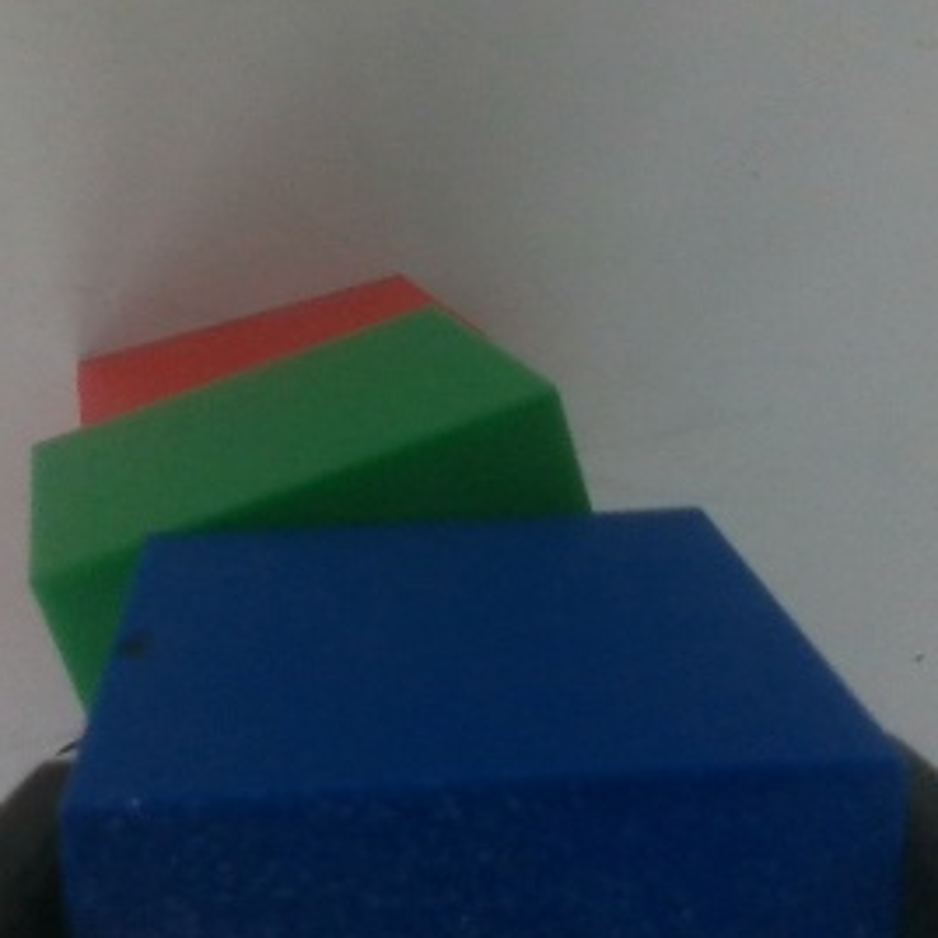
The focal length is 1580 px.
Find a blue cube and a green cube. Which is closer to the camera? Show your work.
Blue cube: pixel (484, 799), depth ≈ 10.0 cm
Green cube: pixel (400, 428), depth ≈ 15.3 cm
Comparison: 10.0 < 15.3
Closer: blue cube
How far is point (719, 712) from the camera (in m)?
0.11
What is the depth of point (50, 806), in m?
0.11
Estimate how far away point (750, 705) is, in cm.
11.5
